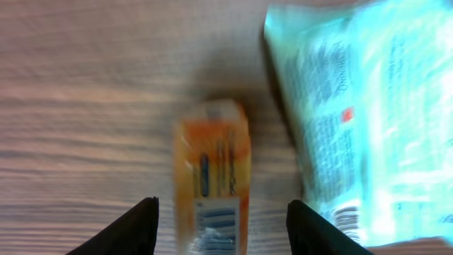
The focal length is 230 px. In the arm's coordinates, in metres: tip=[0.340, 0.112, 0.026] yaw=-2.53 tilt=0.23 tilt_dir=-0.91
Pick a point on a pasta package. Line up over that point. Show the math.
Pasta package: pixel (213, 158)
Where the gripper would land: (223, 210)
Offset right in the picture ≈ -0.003 m
Offset up in the picture ≈ 0.025 m
Picture right, in the arm's axes = (cos(yaw), sin(yaw)) = (cos(-2.53), sin(-2.53)) = (-0.819, -0.574)
Picture up, in the arm's axes = (-sin(yaw), cos(yaw)) = (0.574, -0.819)
Move = offset right × picture right + offset up × picture up = -0.003 × (-0.819, -0.574) + 0.025 × (0.574, -0.819) = (0.017, -0.019) m
New position = tip + move = (0.340, 0.112) + (0.017, -0.019) = (0.357, 0.093) m
Length of the move = √(0.017² + (-0.019)²) = 0.025 m
Lined up to begin with (within 0.02 m)? 0.025 ≥ 0.02, so no
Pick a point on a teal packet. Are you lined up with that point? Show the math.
Teal packet: pixel (364, 68)
Where the gripper would land: (223, 210)
Offset right in the picture ≈ 0.056 m
Offset up in the picture ≈ 0.059 m
Picture right, in the arm's axes = (cos(yaw), sin(yaw)) = (cos(-2.53), sin(-2.53)) = (-0.819, -0.574)
Picture up, in the arm's axes = (-sin(yaw), cos(yaw)) = (0.574, -0.819)
Move = offset right × picture right + offset up × picture up = 0.056 × (-0.819, -0.574) + 0.059 × (0.574, -0.819) = (-0.012, -0.080) m
New position = tip + move = (0.340, 0.112) + (-0.012, -0.080) = (0.328, 0.032) m
Length of the move = √((-0.012)² + (-0.080)²) = 0.081 m
Lined up (within 0.02 m)? 0.081 ≥ 0.02, so no
